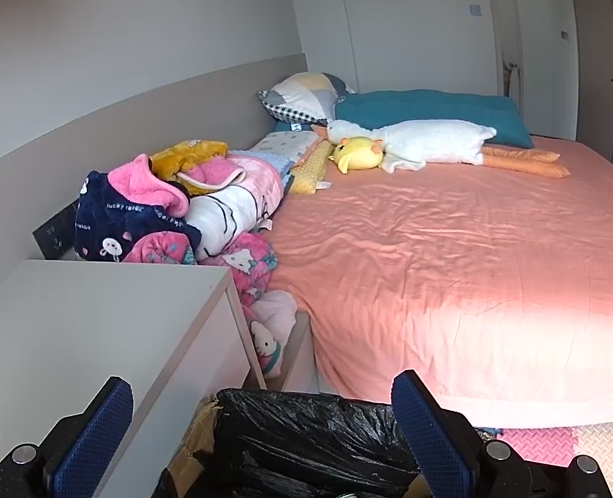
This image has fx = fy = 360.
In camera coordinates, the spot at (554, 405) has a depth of 738 millimeters.
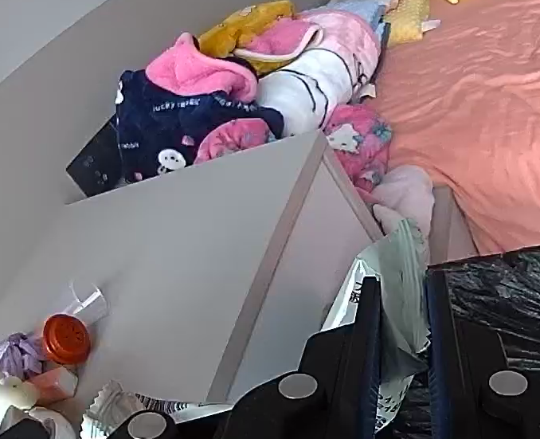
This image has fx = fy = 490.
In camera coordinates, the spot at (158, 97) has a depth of 738 millimeters.
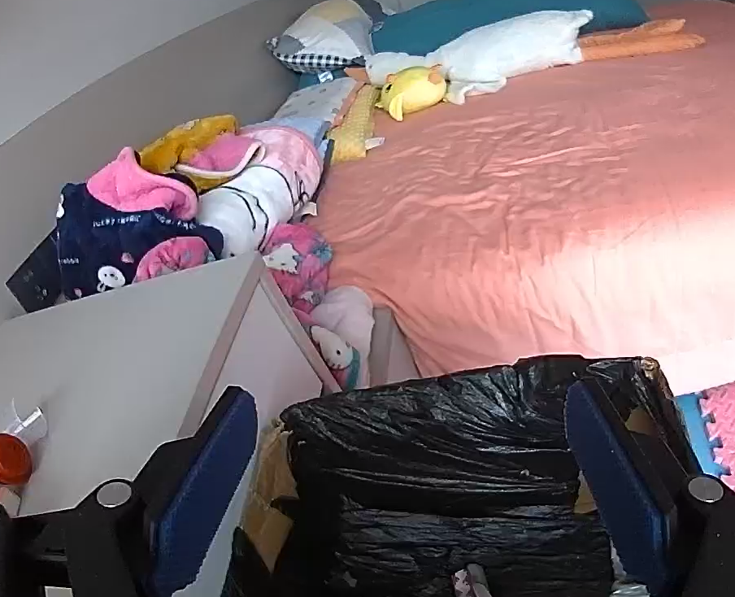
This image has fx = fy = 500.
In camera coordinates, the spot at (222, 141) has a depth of 943 millimeters.
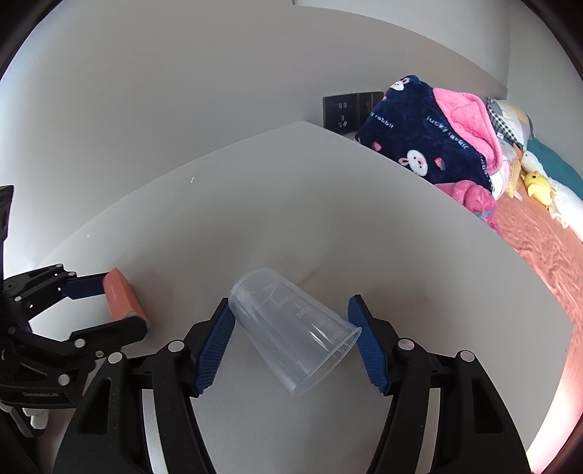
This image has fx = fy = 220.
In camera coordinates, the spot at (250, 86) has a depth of 264 millimeters.
